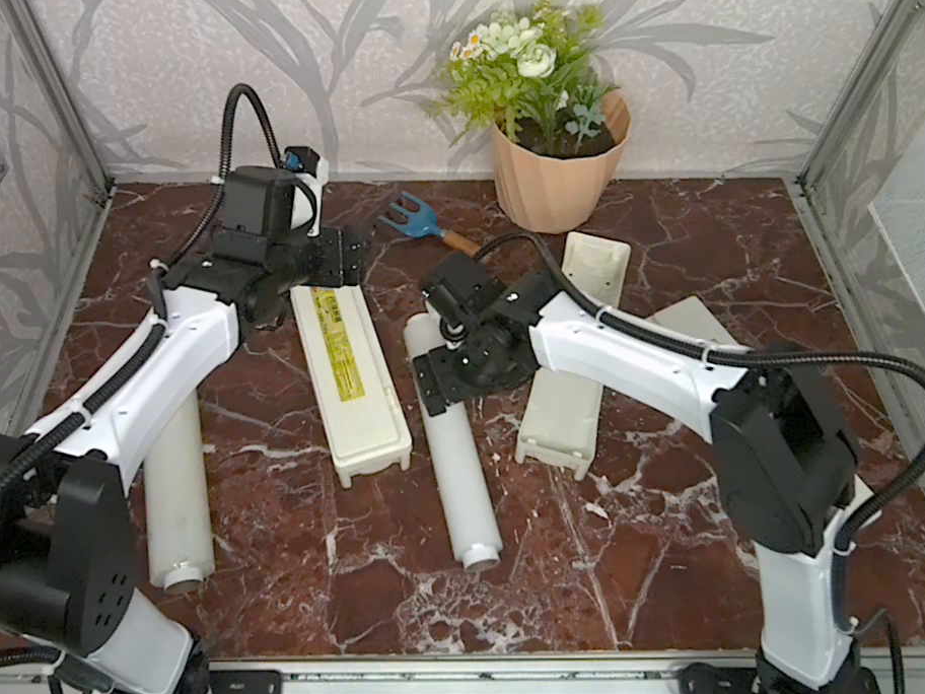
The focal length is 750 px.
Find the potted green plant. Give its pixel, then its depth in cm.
(531, 78), 93.3 cm
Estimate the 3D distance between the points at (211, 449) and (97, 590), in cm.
49.0
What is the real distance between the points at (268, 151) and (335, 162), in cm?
49.2
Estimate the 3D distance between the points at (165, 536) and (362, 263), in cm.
37.1
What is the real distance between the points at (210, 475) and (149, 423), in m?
0.425
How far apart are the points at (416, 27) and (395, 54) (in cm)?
5.7
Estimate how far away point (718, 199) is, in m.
1.208
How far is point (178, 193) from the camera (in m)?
1.221
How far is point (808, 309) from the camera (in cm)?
106.8
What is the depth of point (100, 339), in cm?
103.8
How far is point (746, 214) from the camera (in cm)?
118.6
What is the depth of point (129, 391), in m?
0.506
